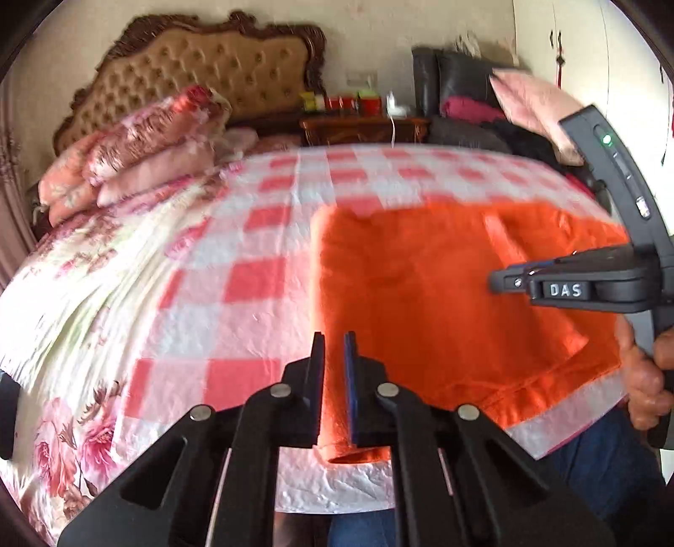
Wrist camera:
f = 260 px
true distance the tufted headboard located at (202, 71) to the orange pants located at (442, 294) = 1574 millimeters
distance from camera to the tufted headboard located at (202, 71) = 943 millimeters
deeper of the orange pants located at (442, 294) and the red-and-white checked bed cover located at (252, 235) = the red-and-white checked bed cover
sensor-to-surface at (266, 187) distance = 385 millimeters
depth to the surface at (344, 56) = 1047 millimeters
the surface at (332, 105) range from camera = 1082 millimeters
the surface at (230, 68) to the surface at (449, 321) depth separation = 798 millimeters
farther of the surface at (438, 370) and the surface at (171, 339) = the surface at (171, 339)
